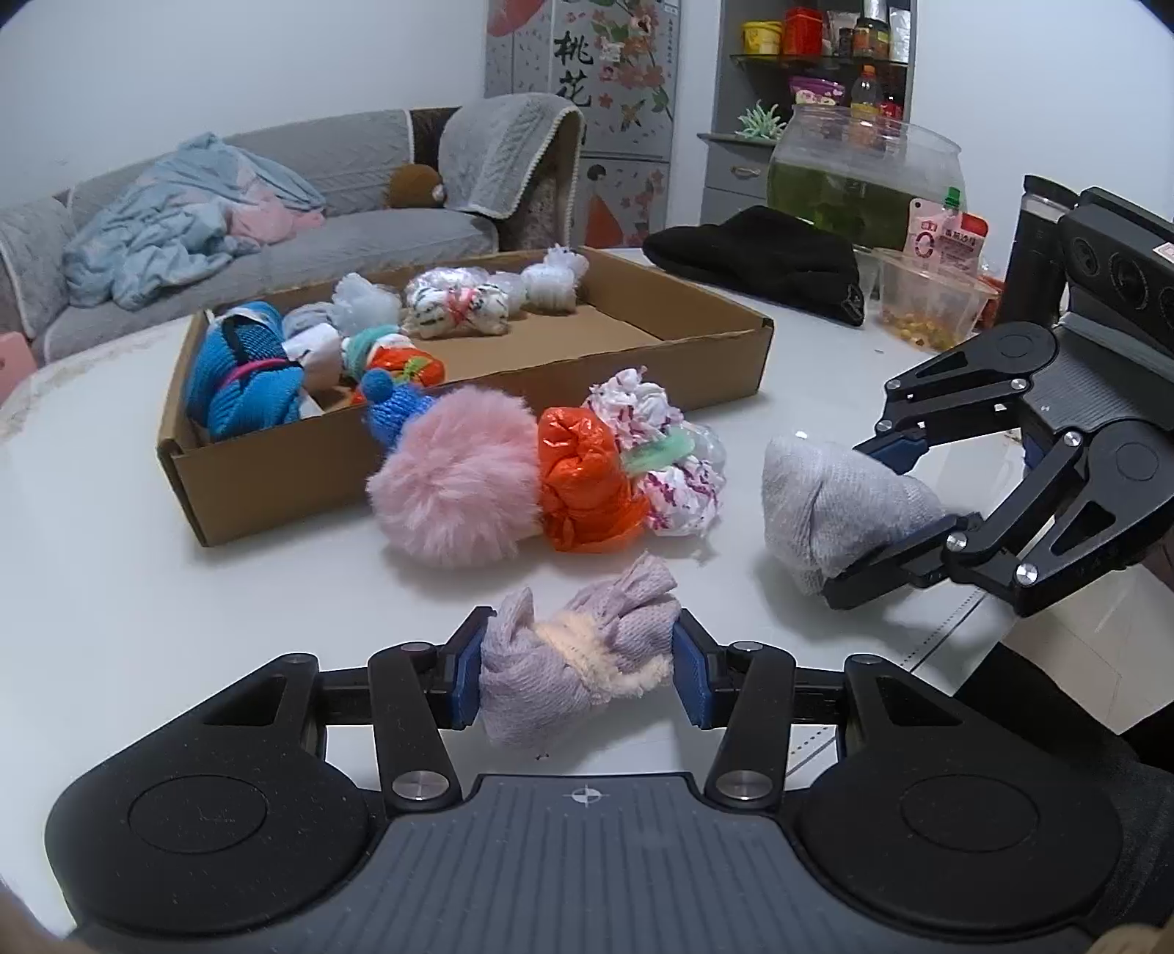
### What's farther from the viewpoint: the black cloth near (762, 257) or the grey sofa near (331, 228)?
grey sofa

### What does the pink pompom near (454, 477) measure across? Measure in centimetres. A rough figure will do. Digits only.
6

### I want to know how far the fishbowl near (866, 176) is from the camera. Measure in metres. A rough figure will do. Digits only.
0.54

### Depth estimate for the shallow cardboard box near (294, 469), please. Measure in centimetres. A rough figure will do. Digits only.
19

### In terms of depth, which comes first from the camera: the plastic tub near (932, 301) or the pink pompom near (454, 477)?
pink pompom

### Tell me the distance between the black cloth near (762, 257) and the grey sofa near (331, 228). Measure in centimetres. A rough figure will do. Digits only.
124

